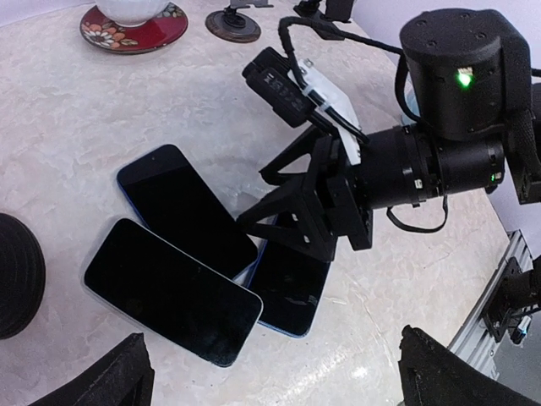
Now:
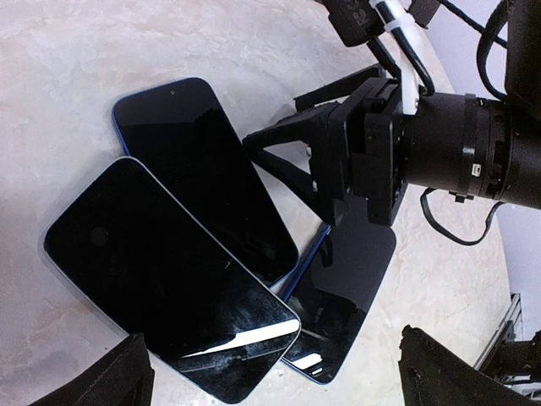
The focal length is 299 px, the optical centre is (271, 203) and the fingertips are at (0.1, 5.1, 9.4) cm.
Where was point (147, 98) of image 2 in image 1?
[136, 165]
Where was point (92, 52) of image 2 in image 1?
[81, 149]
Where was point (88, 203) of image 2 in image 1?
[107, 250]
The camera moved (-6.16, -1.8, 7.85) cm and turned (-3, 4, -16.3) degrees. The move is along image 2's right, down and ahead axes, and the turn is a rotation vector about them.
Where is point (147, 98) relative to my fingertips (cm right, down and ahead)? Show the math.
Match in image 1: (136, 165)
Lens distortion: too large to triangulate
Depth ≈ 16.8 cm
Right of the camera ≈ -7.7 cm
Down from the camera ≈ -6.5 cm
From the fingertips = (right, down, depth) - fingertips = (-7.7, -6.5, 16.8) - (0.1, 5.1, 9.4) = (-7.8, -11.6, 7.4) cm
Between the fingers? no
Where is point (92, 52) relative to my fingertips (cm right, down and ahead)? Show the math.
Match in image 1: (81, 149)
Lens distortion: too large to triangulate
Depth ≈ 16.3 cm
Right of the camera ≈ -12.4 cm
Down from the camera ≈ -10.5 cm
From the fingertips = (right, down, depth) - fingertips = (-12.4, -10.5, 16.3) - (0.1, 5.1, 9.4) = (-12.5, -15.6, 6.9) cm
Between the fingers? no
